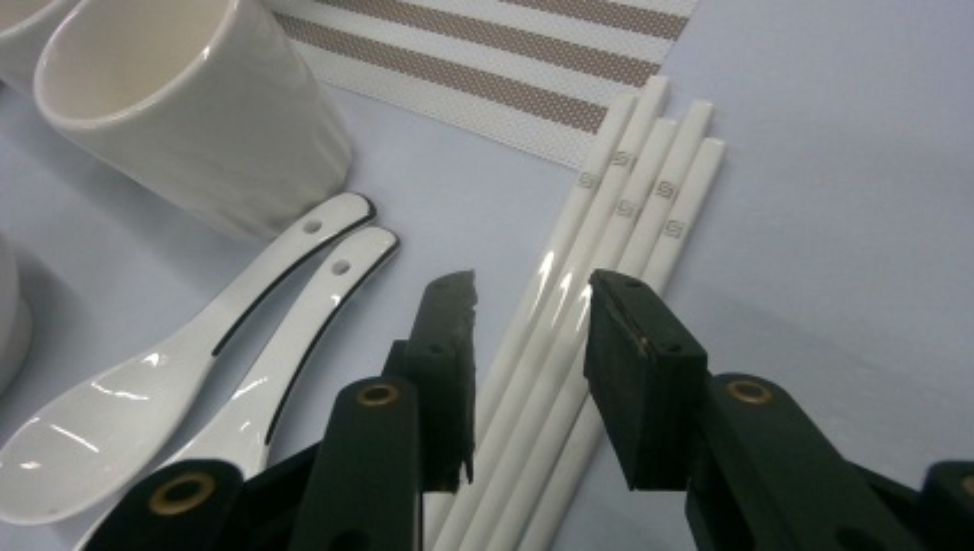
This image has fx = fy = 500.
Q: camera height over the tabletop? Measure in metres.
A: 0.138 m
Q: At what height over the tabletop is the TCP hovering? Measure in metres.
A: 0.033 m
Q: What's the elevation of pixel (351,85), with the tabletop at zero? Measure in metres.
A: 0.000 m
